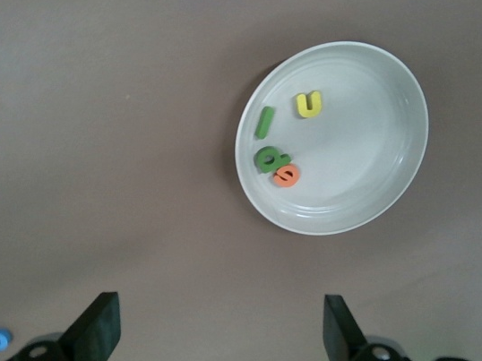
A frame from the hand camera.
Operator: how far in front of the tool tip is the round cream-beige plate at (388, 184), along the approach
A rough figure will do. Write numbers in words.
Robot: Twenty-two centimetres
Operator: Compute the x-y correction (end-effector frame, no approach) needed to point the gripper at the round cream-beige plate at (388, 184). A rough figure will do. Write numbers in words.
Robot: Right by seventeen centimetres, then up by two centimetres
